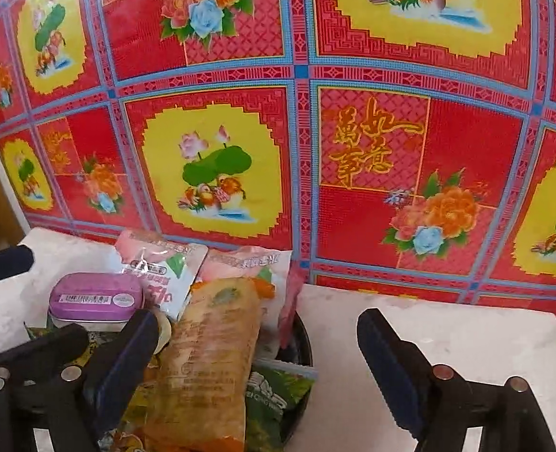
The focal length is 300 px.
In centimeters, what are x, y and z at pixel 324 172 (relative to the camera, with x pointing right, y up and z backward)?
(3.0, 3.4, -18.6)

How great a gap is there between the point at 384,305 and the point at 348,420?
91 mm

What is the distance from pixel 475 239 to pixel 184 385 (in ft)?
0.667

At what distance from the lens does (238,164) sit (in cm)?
19.9

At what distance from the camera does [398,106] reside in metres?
0.147

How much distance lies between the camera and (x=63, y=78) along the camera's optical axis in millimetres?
184

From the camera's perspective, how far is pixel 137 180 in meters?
0.234

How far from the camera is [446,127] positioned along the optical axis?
5.69 inches

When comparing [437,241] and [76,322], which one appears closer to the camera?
[76,322]

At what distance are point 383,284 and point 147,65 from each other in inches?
9.53

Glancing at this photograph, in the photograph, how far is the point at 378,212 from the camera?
0.191 metres

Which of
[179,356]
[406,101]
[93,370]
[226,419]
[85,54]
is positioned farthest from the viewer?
[85,54]

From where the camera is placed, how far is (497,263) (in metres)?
0.183

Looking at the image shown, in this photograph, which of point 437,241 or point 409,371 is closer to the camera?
point 409,371

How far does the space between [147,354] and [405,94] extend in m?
0.177

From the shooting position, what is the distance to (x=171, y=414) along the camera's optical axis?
92mm

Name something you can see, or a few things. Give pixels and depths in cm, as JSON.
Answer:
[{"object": "purple tin", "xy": [95, 297], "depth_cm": 13.8}, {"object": "long tan-and-orange packet", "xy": [205, 371], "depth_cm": 10.3}, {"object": "green packet", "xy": [273, 414], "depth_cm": 11.0}, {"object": "small white marbled table", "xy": [450, 328], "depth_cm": 17.7}]

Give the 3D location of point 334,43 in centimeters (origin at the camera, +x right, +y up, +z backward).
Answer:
(3.2, 9.9, -13.7)
